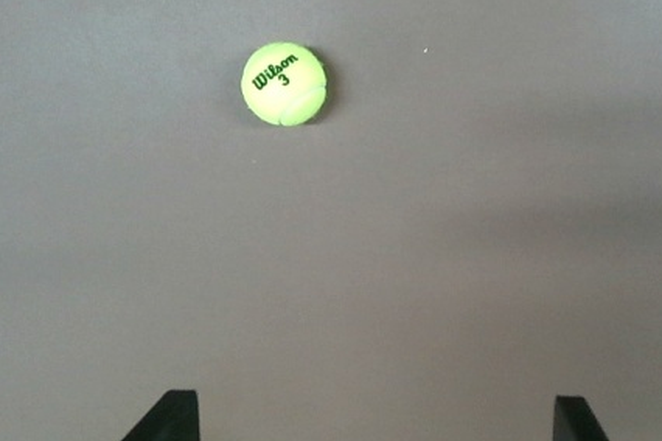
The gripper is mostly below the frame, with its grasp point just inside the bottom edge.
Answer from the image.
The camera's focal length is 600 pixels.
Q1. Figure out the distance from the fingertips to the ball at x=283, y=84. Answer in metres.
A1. 0.358

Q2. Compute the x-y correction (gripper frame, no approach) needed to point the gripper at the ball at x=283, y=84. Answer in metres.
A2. left by 0.094, then up by 0.127

